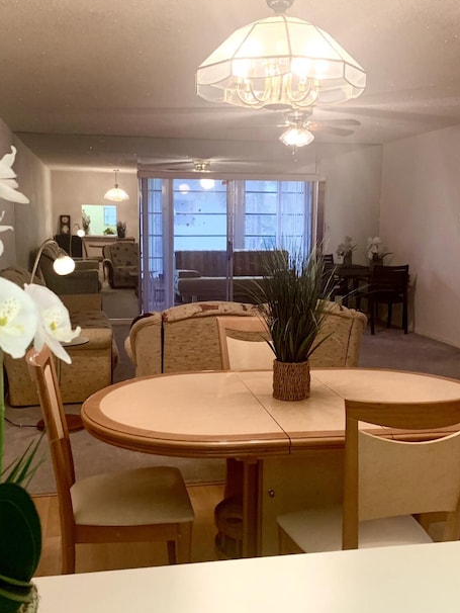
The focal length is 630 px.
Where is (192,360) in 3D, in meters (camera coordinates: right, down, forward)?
(-0.22, 0.32, 3.77)

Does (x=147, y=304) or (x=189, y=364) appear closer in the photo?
(x=189, y=364)

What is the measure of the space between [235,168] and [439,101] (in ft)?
11.5

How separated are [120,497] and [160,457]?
1.50m

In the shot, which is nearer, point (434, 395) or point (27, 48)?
point (434, 395)

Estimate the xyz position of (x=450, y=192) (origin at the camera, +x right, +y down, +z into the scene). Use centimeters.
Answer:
(237, -123, 682)

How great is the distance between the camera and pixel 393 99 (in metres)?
5.31

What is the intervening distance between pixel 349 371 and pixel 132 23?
2.20 metres

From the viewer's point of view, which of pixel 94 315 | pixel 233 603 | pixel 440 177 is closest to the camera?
pixel 233 603

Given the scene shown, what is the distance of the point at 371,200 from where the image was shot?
8504 mm

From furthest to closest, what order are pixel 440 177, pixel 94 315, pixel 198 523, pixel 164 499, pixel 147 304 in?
pixel 147 304
pixel 440 177
pixel 94 315
pixel 198 523
pixel 164 499

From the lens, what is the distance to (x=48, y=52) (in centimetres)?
396

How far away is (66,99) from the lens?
547 centimetres

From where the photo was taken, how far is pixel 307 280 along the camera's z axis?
6.70ft

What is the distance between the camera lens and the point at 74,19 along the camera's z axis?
3.32m

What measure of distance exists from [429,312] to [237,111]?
129 inches

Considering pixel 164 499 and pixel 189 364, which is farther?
pixel 189 364

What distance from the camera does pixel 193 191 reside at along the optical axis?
338 inches

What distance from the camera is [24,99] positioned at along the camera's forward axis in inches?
215

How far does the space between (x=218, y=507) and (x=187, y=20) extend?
2.45 metres

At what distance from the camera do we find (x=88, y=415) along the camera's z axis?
6.56ft

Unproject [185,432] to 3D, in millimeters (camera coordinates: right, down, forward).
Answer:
(-130, 367, 1851)

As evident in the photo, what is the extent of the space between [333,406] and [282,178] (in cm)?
680
